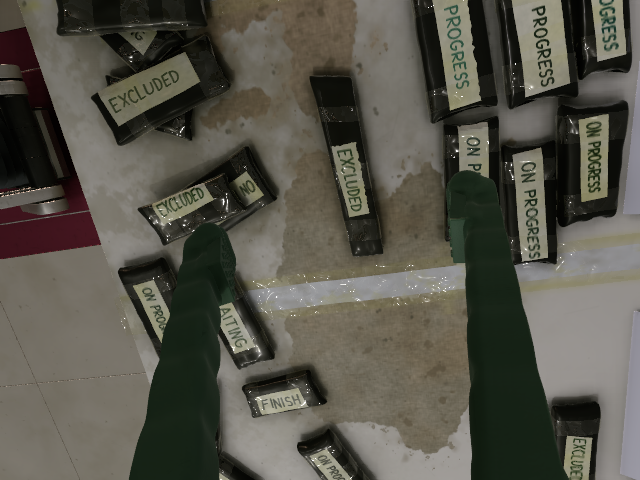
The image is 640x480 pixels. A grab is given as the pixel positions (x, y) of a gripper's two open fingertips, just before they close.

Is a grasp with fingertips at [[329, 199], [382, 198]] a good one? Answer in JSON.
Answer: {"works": true}

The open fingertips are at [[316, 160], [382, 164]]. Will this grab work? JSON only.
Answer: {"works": true}

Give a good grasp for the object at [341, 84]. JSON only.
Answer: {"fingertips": [[321, 175], [378, 161]]}

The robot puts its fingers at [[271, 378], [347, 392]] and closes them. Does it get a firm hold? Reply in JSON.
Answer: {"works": false, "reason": "finger_hits_object"}

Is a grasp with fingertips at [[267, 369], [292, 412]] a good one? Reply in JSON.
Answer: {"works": true}

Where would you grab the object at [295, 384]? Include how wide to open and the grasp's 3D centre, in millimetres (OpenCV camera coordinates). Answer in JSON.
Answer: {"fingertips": [[274, 368], [293, 412]], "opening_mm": 63, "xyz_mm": [-41, 172, 436]}

